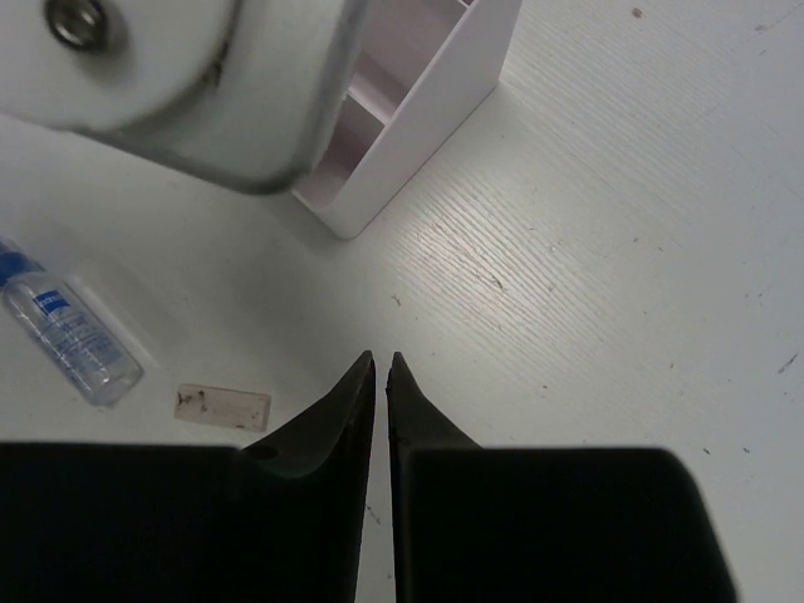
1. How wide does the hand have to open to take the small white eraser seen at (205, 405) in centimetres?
Something like 2.1 centimeters.
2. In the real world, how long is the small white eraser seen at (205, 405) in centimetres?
It's 5.8 centimeters long.
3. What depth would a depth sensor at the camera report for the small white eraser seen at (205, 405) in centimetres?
Estimated at 29.9 centimeters.
